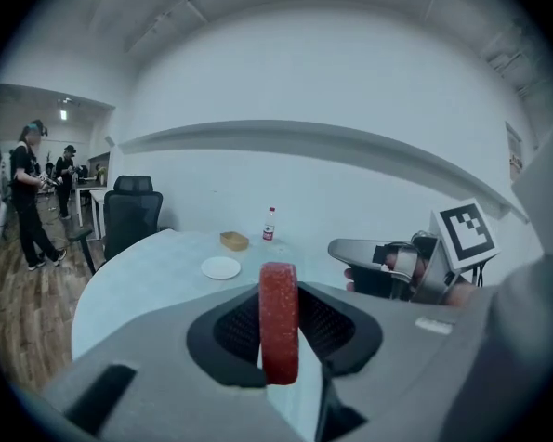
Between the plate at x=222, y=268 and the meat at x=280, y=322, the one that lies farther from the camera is the plate.
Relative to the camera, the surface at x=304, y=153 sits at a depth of eighty-five centimetres.
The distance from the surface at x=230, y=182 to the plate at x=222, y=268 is seventy-two centimetres.
